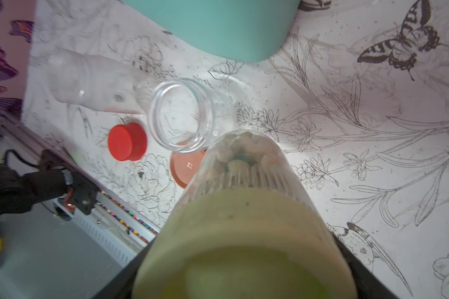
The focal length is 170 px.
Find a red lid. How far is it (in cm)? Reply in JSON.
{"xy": [127, 140], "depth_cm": 32.1}
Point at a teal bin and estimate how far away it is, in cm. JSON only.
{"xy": [234, 24], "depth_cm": 15.8}
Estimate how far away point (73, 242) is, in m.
0.434
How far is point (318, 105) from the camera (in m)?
0.244
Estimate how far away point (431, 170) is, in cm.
21.0
